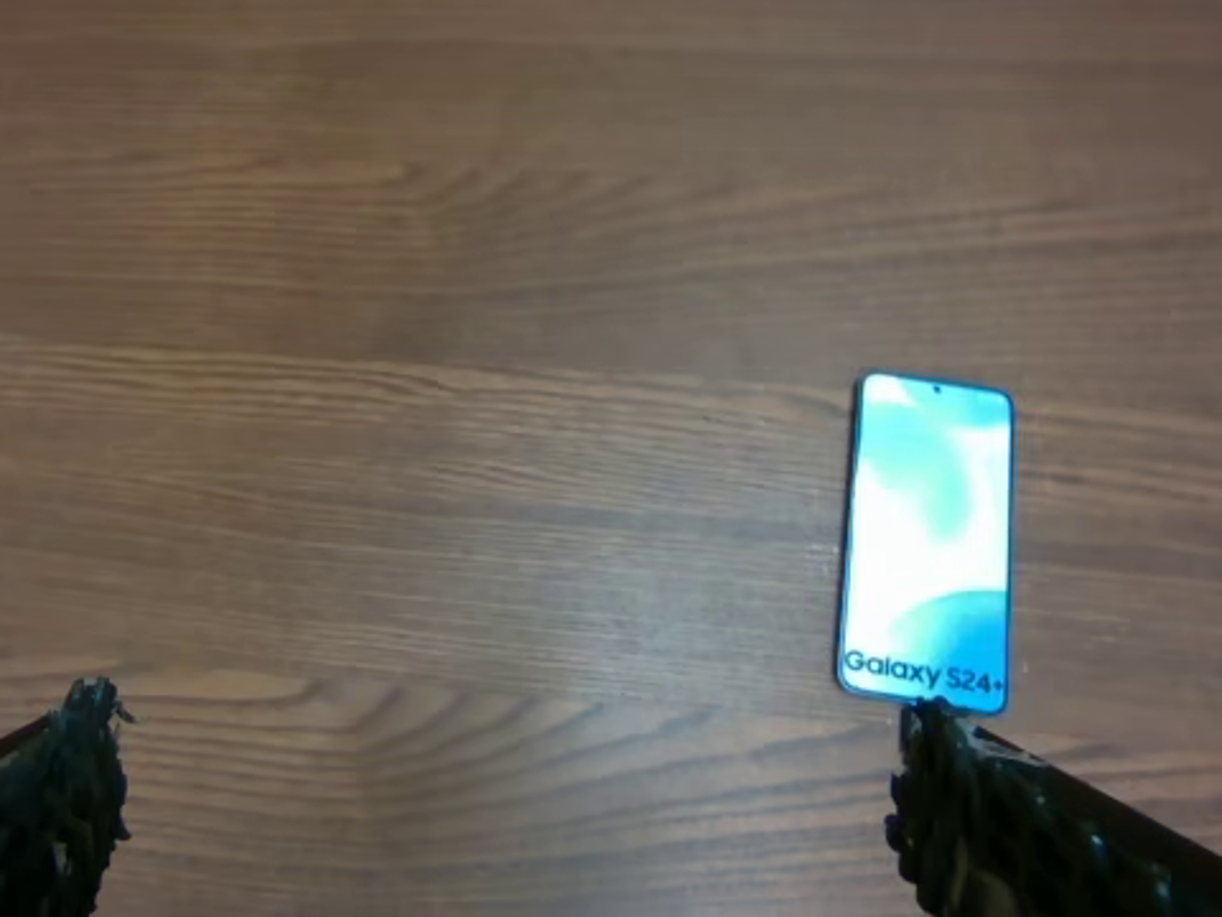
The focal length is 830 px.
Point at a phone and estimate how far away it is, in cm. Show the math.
Position in the image: (922, 645)
Edge pixels: (921, 697), (944, 380)
Size in the image = sqrt((944 - 921)^2 + (697 - 380)^2) = 318 px
Actual size ≈ 15.5 cm
Depth = focal length * actual size / size in the image = 830 * 15.5 / 318 = 40.5 cm
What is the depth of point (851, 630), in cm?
38.3
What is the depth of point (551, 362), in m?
0.43
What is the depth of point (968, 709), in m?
0.37
